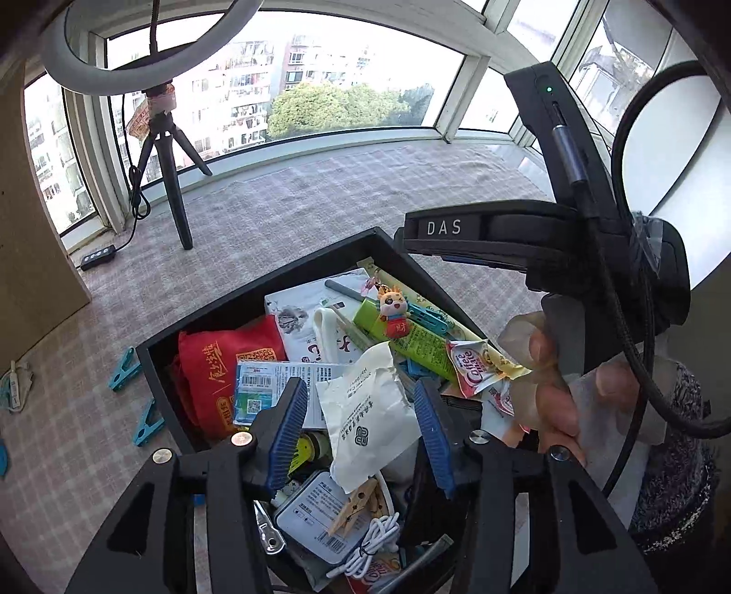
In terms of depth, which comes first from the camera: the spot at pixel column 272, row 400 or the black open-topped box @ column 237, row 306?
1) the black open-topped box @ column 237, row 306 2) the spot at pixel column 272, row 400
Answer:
2
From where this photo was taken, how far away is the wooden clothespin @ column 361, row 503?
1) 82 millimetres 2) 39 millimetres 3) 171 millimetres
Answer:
3
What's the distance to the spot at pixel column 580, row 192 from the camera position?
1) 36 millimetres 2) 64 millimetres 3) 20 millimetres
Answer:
2
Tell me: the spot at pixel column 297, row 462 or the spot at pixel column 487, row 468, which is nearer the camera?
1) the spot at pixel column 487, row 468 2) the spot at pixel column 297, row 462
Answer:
1
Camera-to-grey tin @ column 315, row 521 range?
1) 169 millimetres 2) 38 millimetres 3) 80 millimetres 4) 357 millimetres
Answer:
1
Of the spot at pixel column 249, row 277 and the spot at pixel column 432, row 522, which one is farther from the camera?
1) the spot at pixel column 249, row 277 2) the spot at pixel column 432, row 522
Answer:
1
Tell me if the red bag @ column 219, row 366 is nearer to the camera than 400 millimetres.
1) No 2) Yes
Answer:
2
